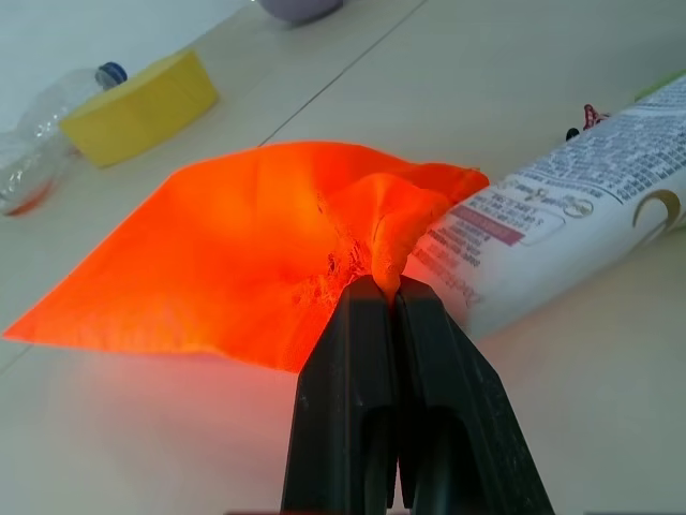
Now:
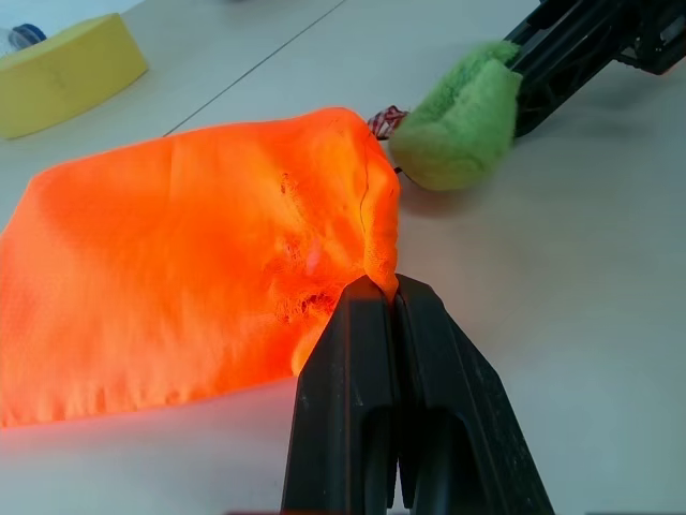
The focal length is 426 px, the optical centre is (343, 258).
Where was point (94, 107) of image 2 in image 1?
[172, 137]
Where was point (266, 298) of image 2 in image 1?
hidden
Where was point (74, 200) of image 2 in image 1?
[174, 230]
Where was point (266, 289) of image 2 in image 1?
hidden
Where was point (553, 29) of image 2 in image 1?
moved
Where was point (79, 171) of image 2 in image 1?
[177, 203]
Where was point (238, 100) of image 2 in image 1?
[305, 126]
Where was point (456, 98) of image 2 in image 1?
moved
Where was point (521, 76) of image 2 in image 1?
moved
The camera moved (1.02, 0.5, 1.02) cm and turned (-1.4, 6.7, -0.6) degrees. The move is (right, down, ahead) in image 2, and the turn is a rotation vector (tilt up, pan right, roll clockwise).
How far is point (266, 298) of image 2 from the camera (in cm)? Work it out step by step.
Same point in image 1: hidden, so can't triangulate
Depth by eye ≈ 12.3 cm
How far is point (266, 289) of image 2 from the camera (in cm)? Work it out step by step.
Same point in image 1: hidden, so can't triangulate
Depth by eye ≈ 12.5 cm
